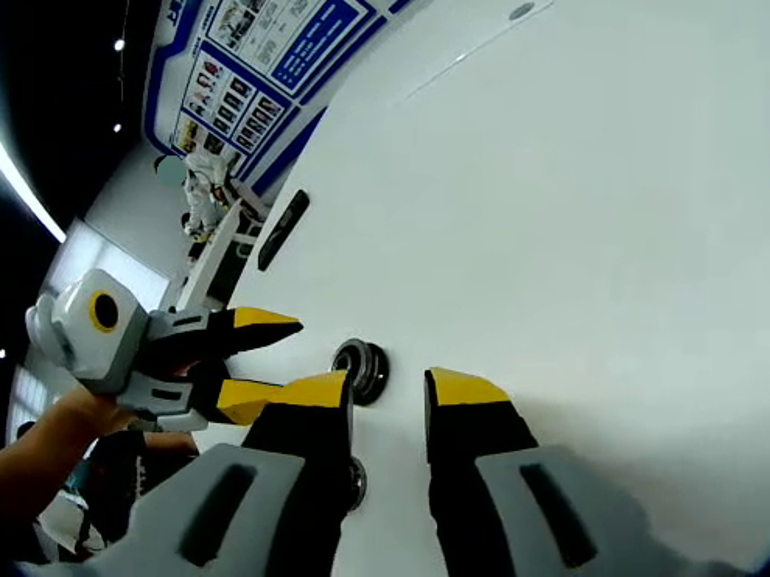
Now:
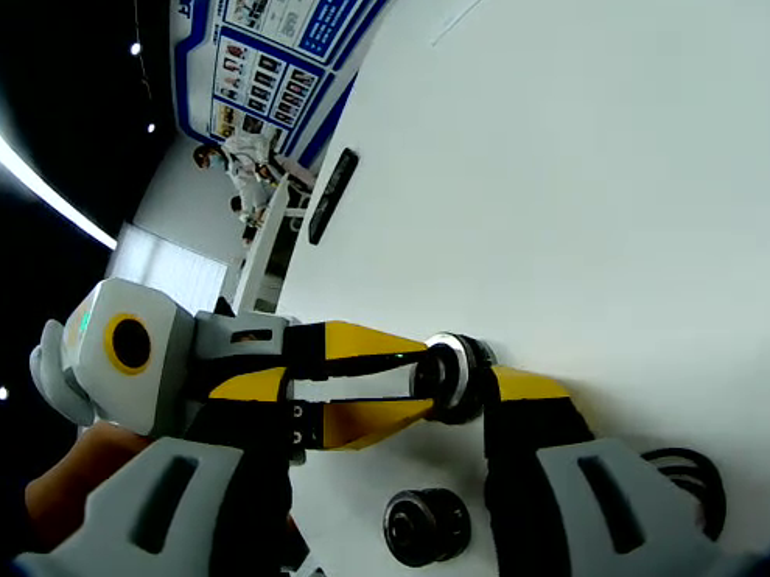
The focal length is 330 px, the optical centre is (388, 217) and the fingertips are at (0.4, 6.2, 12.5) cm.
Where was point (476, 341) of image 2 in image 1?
[380, 345]
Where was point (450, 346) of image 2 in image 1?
[361, 345]
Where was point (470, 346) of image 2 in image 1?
[375, 346]
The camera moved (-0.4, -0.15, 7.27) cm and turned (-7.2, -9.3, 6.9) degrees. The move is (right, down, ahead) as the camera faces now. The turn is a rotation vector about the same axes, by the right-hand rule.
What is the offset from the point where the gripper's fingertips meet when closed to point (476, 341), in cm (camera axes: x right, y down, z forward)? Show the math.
Match in image 1: (380, 345)
Lens distortion: small
Corrected for the turn = (380, 345) rotated by (7.2, 9.3, -6.9) degrees = (446, 297)
Disparity in y = 297 - 341 = -44 px
Pixels from centre = 297 - 217 = 80 px
Depth = (focal length * move down - pixels from centre * move ahead) / disparity = (330 * (-0.15) - 80 * 7.27) / (-44) = (-49.5 - 581.6) / (-44) = -631.1 / (-44) = 14.3 cm
Right of the camera: about 4.1 cm
Down from the camera: about 5.8 cm
From the fingertips = (right, down, depth) - fingertips = (4.1, 5.8, 14.3) - (0.4, 6.2, 12.5) = (3.7, -0.4, 1.8) cm
Would closing now pinch that exact spot? no
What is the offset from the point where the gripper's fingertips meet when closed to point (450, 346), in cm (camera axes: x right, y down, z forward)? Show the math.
Match in image 1: (361, 345)
Lens distortion: small
Corrected for the turn = (361, 345) rotated by (7.2, 9.3, -6.9) degrees = (427, 299)
Disparity in y = 299 - 346 = -47 px
Pixels from centre = 299 - 217 = 82 px
Depth = (focal length * move down - pixels from centre * move ahead) / disparity = (330 * (-0.15) - 82 * 7.27) / (-47) = (-49.5 - 596.14) / (-47) = -645.64 / (-47) = 13.7 cm
Right of the camera: about 2.7 cm
Down from the camera: about 5.7 cm
From the fingertips = (right, down, depth) - fingertips = (2.7, 5.7, 13.7) - (0.4, 6.2, 12.5) = (2.3, -0.5, 1.2) cm
Would closing now pinch that exact spot? maybe
